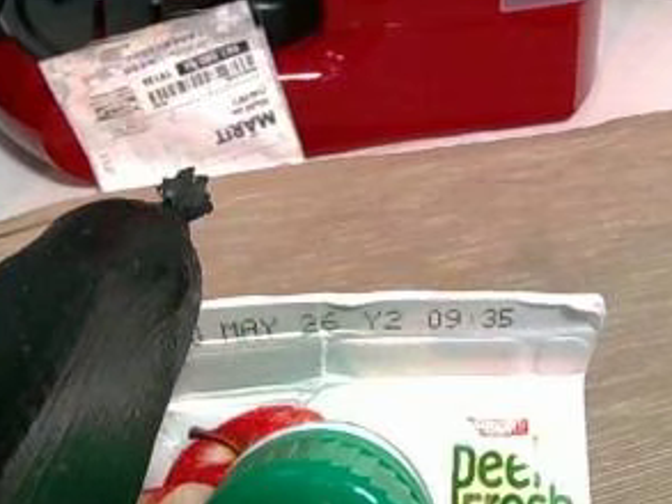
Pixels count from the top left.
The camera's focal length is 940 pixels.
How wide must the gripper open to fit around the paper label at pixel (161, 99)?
5.1 cm

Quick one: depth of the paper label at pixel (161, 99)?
33.0 cm

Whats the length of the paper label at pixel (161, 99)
7.2 cm

